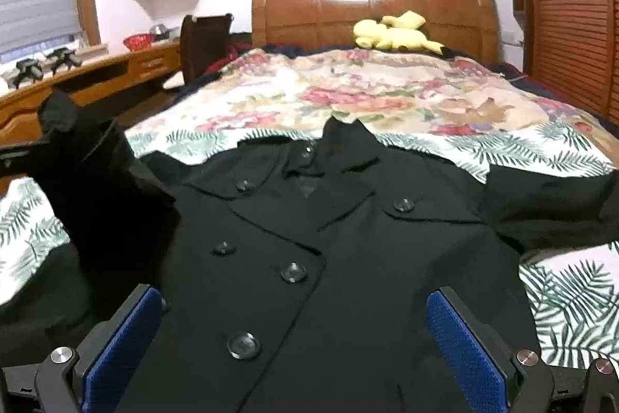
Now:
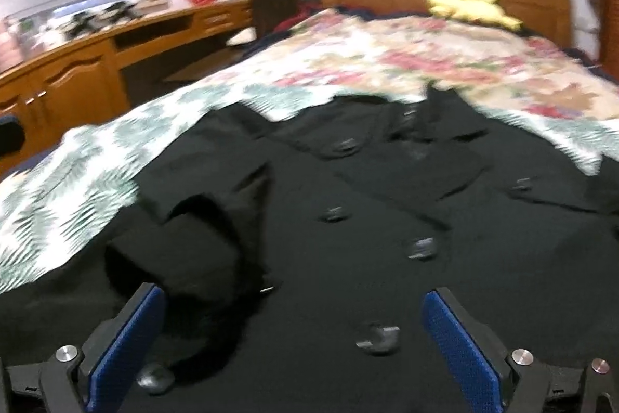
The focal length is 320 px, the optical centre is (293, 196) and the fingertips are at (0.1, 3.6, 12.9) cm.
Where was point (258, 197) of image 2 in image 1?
[163, 237]
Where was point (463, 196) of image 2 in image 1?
[345, 222]
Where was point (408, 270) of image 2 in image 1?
[281, 292]
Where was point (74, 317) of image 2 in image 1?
[21, 343]
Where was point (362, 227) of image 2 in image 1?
[247, 257]
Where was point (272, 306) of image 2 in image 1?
[170, 328]
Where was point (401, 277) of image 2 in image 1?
[274, 298]
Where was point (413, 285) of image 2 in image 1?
[282, 304]
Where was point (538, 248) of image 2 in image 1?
[410, 263]
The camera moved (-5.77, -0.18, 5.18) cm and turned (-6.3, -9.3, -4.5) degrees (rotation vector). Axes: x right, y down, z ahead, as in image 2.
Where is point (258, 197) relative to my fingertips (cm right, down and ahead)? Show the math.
Match in image 1: (163, 237)
Lens distortion: too large to triangulate
Estimated depth ~ 30.4 cm
Right of the camera = (x - centre x) * depth / focal length = (258 - 293) * 30.4 / 320 = -3.3 cm
Down from the camera = (y - centre y) * depth / focal length = (197 - 196) * 30.4 / 320 = 0.1 cm
Offset = (right, down, depth) - fingertips = (-3.3, 0.1, 30.4) - (0.1, 3.6, 12.9) = (-3.4, -3.5, 17.5) cm
Between the fingers? no
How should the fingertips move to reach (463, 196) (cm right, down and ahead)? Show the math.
Match in image 1: (345, 222)
Lens distortion: too large to triangulate
Estimated depth ~ 29.1 cm
Right of the camera ~ 17.1 cm
Down from the camera ~ 0.0 cm
Offset = (right, down, depth) - fingertips = (17.1, 0.0, 29.1) - (0.1, 3.6, 12.9) = (17.0, -3.6, 16.2) cm
Between the fingers? no
